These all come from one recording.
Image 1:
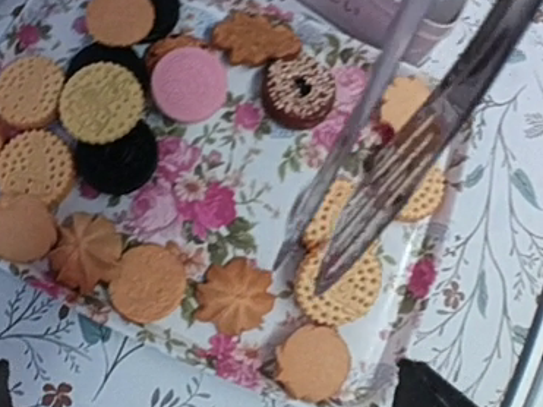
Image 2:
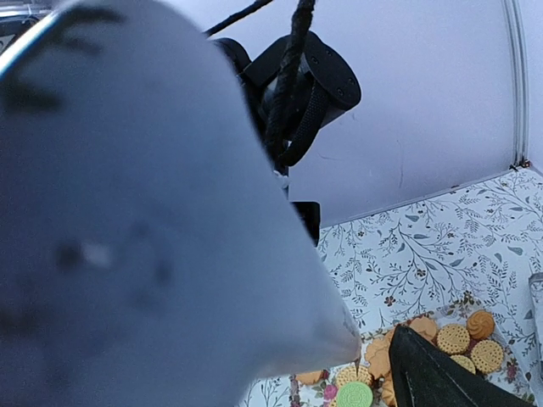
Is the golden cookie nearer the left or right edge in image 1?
left
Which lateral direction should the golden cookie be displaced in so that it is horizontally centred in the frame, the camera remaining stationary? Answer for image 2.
left
